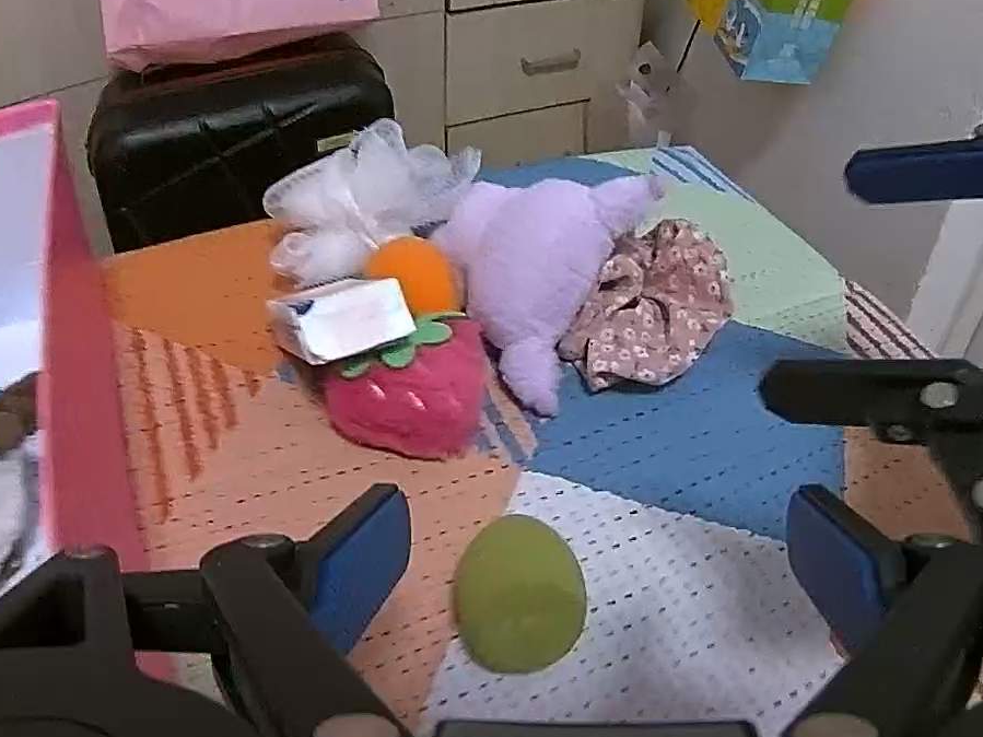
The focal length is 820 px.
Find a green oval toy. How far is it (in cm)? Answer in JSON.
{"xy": [519, 593], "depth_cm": 24.1}
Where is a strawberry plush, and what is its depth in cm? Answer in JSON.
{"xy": [406, 394], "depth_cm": 29.5}
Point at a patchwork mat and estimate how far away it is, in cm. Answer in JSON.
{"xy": [689, 421], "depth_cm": 33.9}
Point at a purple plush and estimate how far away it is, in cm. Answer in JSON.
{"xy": [541, 256], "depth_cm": 33.3}
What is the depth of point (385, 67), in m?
1.112
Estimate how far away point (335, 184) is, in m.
0.356
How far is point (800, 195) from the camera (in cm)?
106.7
